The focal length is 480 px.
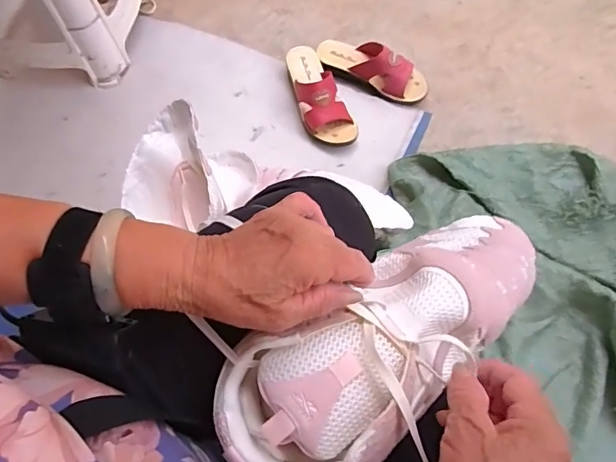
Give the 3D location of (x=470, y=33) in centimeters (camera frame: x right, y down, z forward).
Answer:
(33.9, -41.4, 102.6)

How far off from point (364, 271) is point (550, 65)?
35.51 inches

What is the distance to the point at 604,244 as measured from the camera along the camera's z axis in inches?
33.08

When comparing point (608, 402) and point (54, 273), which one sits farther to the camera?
point (608, 402)

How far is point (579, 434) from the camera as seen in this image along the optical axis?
72.9 cm

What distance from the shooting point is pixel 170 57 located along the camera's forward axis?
972mm

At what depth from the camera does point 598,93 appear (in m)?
0.98

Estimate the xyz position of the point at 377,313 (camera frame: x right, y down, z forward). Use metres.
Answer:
(0.048, 0.058, 0.338)

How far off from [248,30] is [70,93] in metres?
0.39

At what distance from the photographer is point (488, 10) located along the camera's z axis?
3.418 feet

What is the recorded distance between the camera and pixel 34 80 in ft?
3.04

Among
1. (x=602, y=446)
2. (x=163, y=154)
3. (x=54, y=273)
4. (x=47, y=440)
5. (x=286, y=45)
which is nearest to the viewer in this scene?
(x=47, y=440)

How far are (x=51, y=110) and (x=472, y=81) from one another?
0.85 metres

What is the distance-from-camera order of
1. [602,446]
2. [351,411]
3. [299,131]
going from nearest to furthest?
[351,411] < [602,446] < [299,131]

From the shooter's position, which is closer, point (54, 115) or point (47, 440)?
point (47, 440)

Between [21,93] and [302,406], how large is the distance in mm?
938

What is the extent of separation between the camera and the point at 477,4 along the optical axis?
1045 mm

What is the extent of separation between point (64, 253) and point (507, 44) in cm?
101.4

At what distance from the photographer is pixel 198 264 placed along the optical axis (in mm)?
277

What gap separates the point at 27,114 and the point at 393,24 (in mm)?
782

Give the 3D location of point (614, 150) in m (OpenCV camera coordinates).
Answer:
(0.562, -0.148, 0.916)

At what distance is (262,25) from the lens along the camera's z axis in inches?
40.33

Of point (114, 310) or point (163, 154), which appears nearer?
point (114, 310)
